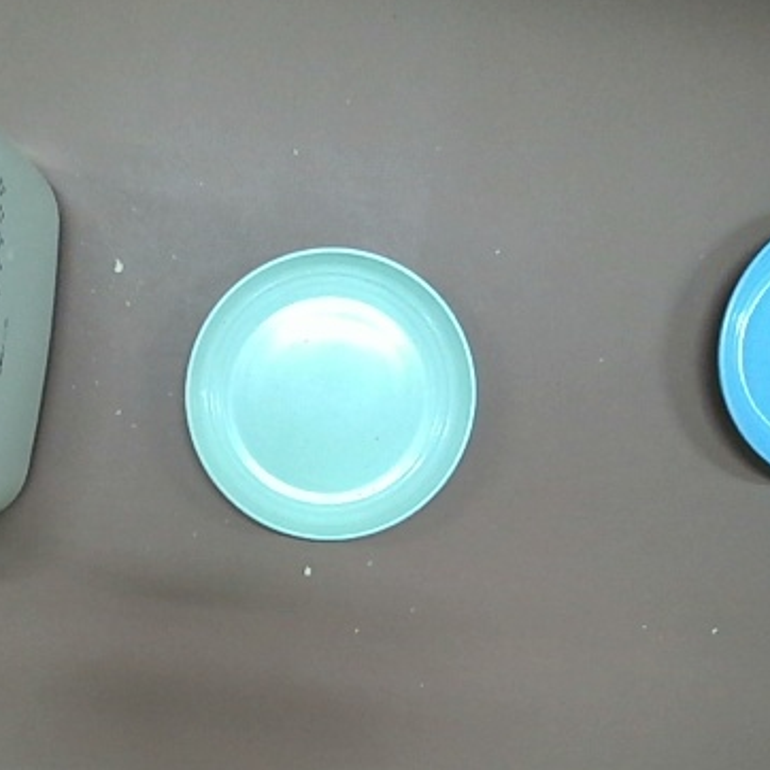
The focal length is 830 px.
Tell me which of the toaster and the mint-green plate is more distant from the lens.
the mint-green plate

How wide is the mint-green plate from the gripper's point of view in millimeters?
201 mm

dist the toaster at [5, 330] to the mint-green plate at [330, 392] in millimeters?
228 mm

